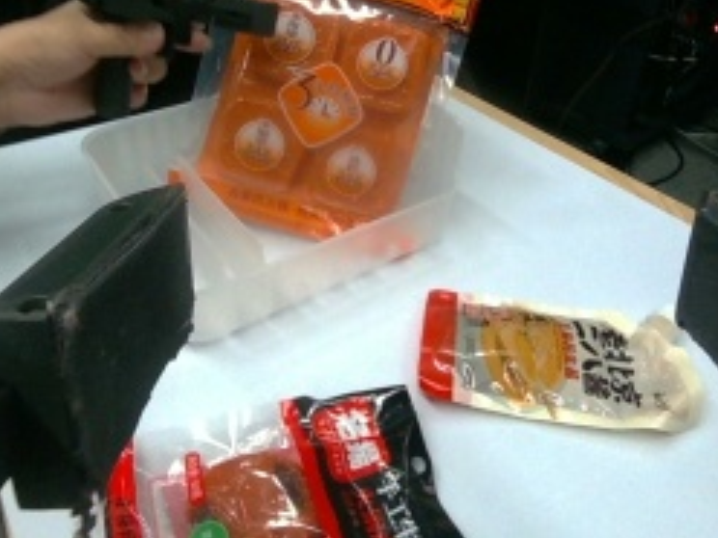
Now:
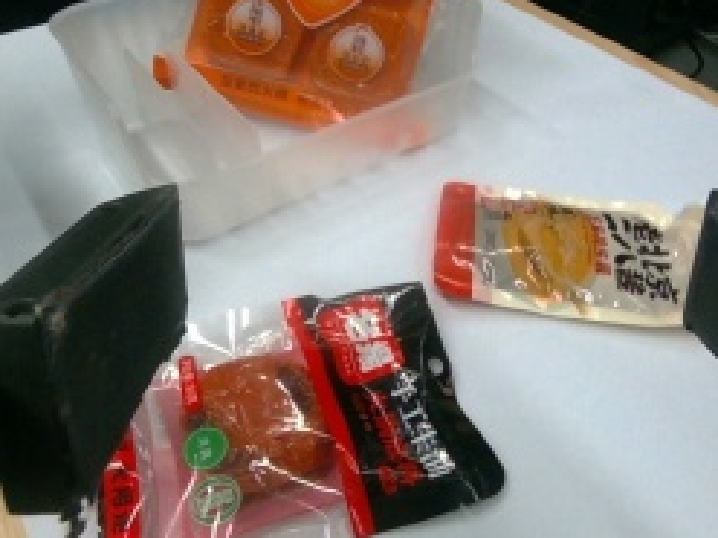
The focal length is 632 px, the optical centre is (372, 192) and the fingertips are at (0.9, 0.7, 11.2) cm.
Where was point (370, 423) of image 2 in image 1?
[357, 519]
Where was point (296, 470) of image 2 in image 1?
out of view
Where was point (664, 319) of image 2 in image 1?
[629, 422]
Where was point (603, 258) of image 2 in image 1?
[572, 364]
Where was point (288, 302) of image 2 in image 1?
[285, 402]
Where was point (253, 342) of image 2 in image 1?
[252, 440]
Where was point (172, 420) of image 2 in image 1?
[177, 515]
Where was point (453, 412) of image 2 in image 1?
[433, 509]
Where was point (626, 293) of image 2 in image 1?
[593, 397]
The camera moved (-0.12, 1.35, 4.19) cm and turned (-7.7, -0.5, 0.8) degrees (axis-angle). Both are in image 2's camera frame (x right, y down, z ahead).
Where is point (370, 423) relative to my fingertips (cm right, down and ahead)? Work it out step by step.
Same point in image 1: (357, 519)
Lens distortion: small
Without the rotation = (357, 519) rotated by (7.7, 0.5, -0.8) degrees = (367, 418)
Shift in y = 418 − 423 = -5 px, too small to triangulate
Depth by eye ≈ 26.2 cm
Right of the camera = (x − centre x) × depth ÷ focal length = (370 − 372) × 26.2 ÷ 632 = -0.1 cm
Down from the camera = (y − centre y) × depth ÷ focal length = (423 − 192) × 26.2 ÷ 632 = 9.6 cm
Offset = (right, down, depth) − fingertips = (-0.1, 9.6, 26.2) − (0.9, 0.7, 11.2) = (-1.0, 8.9, 15.0) cm
Would closing now pinch that exact spot? no
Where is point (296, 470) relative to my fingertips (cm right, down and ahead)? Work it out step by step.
Same point in image 1: out of view, so can't triangulate
Depth by eye ≈ 24.1 cm
Right of the camera = (x − centre x) × depth ÷ focal length = (296 − 372) × 24.1 ÷ 632 = -2.9 cm
Down from the camera = (y − centre y) × depth ÷ focal length = (470 − 192) × 24.1 ÷ 632 = 10.6 cm
Offset = (right, down, depth) − fingertips = (-2.9, 10.6, 24.1) − (0.9, 0.7, 11.2) = (-3.8, 9.9, 12.9) cm
Would closing now pinch that exact spot? no
